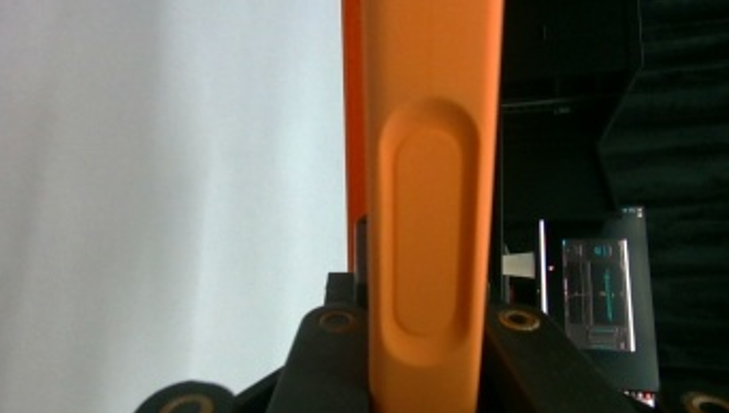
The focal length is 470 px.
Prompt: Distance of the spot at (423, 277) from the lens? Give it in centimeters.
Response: Measured from the camera, the spot at (423, 277) is 5.0 centimetres away.

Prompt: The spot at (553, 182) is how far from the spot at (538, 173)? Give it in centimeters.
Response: The direct distance between the spot at (538, 173) and the spot at (553, 182) works out to 7.6 centimetres.

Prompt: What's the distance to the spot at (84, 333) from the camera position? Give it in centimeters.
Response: The spot at (84, 333) has a depth from the camera of 13.2 centimetres.

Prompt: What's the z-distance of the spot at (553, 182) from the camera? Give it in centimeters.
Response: The range from the camera to the spot at (553, 182) is 171.4 centimetres.

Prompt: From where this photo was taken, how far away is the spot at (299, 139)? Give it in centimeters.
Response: The spot at (299, 139) is at a depth of 27.8 centimetres.

